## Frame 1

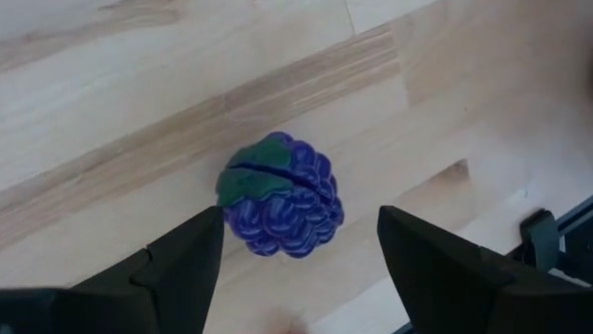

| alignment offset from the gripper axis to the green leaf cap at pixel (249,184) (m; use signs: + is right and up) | [-0.020, 0.007] |
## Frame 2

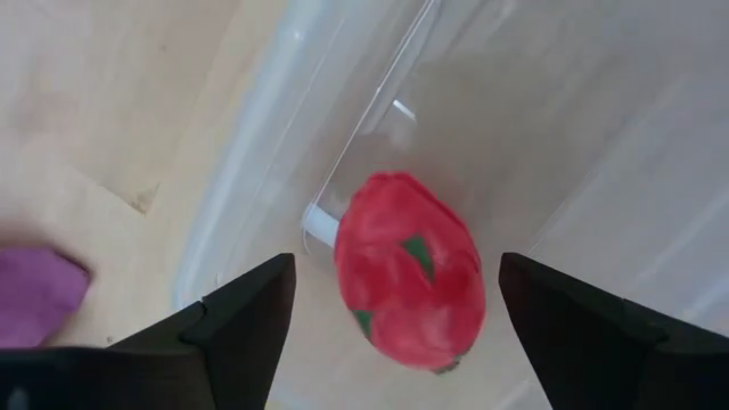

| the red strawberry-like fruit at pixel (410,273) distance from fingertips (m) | 0.006 |
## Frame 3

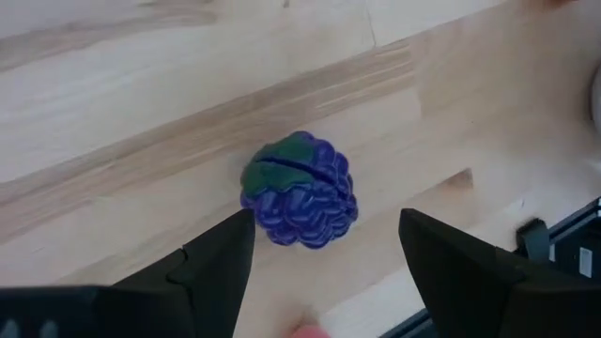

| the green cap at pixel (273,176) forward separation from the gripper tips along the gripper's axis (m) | 0.020 |
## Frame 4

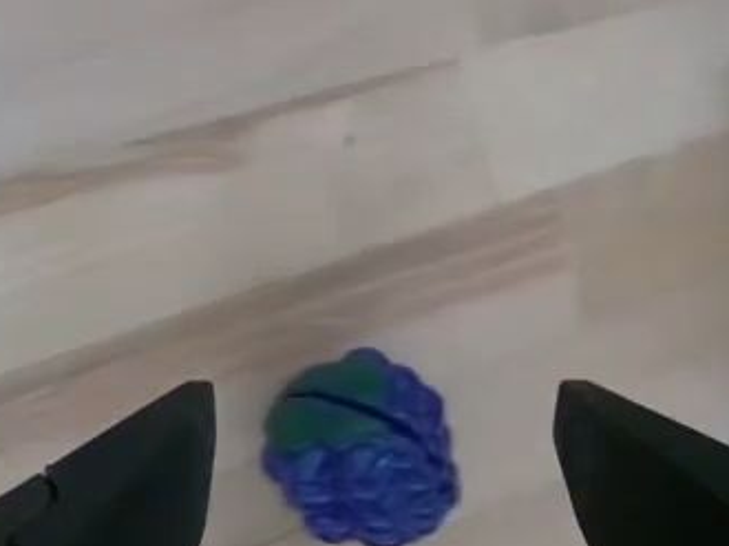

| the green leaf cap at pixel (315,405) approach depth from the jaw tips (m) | 0.069 |
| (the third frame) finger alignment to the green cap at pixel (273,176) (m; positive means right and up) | [-0.022, 0.011] |
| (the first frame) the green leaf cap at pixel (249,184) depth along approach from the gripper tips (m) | 0.017 |
